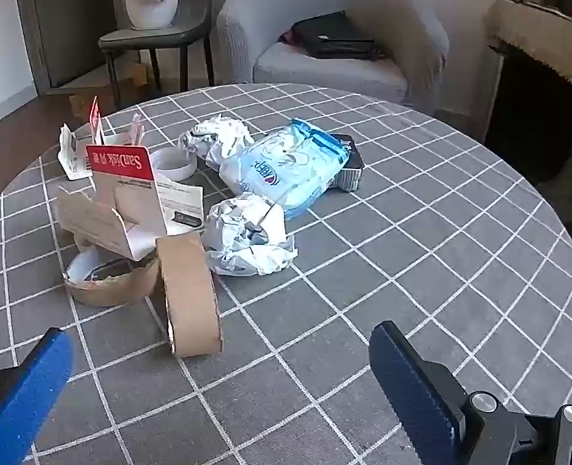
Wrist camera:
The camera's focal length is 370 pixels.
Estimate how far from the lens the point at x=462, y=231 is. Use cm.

25 cm

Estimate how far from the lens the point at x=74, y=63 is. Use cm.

211 cm

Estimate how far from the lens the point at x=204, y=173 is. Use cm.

28 cm

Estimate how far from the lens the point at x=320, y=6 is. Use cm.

132 cm

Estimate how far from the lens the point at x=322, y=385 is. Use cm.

16 cm

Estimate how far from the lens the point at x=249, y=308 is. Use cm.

19 cm

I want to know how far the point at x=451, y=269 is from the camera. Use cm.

22 cm

